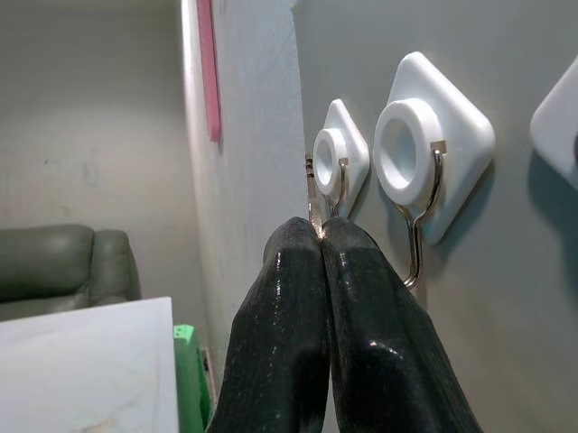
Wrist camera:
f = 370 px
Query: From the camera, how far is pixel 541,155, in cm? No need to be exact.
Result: about 7 centimeters
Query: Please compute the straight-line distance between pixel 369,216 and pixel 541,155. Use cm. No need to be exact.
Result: about 8 centimeters
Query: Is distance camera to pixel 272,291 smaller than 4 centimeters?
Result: no
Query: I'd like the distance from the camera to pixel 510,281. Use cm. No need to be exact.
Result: about 8 centimeters
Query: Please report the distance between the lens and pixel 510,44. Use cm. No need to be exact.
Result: about 8 centimeters
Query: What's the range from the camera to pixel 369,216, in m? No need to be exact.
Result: about 0.14 meters
